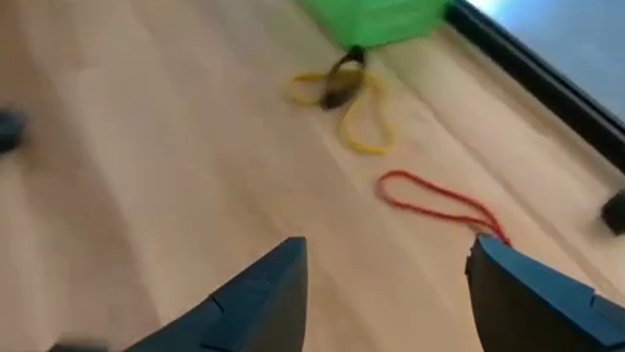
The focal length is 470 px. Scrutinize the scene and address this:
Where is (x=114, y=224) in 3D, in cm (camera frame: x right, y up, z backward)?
(-10.9, -2.7, -27.0)

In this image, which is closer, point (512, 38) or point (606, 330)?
point (606, 330)

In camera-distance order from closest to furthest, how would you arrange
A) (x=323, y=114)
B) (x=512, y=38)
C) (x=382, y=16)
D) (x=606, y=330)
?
(x=606, y=330), (x=323, y=114), (x=382, y=16), (x=512, y=38)

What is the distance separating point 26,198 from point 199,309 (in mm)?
251

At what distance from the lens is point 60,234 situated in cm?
26.3

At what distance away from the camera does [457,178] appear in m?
0.311

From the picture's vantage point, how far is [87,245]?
0.260 metres

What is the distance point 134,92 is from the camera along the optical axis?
13.44 inches

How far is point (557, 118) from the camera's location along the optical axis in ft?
1.180

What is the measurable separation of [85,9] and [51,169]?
0.176m

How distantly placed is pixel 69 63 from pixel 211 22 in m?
0.114

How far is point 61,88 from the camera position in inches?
13.33

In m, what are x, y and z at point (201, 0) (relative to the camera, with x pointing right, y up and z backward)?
(-0.097, 0.155, -0.425)

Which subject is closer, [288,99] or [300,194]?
[300,194]

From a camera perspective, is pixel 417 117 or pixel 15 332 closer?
pixel 15 332

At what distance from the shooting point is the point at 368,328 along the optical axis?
0.787 ft

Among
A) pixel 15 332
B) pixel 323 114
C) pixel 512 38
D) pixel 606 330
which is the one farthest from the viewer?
pixel 512 38

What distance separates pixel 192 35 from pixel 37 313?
241mm

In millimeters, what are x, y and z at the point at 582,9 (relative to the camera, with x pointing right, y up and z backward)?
(1355, 837, -2256)

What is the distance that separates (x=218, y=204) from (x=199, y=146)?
0.163ft

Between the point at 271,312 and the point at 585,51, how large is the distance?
2.370 metres

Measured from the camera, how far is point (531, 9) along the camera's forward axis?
7.256 feet

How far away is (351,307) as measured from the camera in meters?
0.247
